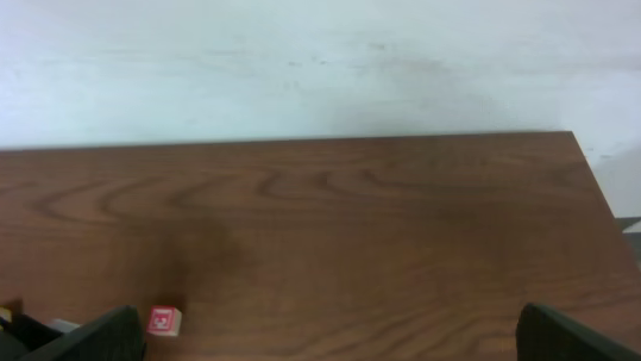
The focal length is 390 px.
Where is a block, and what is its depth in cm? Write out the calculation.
Location: (164, 324)
Opposite edges: (149, 321), (180, 321)
Span in the image = 180 - 149 = 31 px
Actual span ≈ 3.6 cm
Depth = focal length * actual span / span in the image = 390 * 3.6 / 31 = 45.3 cm
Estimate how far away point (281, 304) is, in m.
0.520
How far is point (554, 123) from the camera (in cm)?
68.1
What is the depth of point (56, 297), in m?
0.513
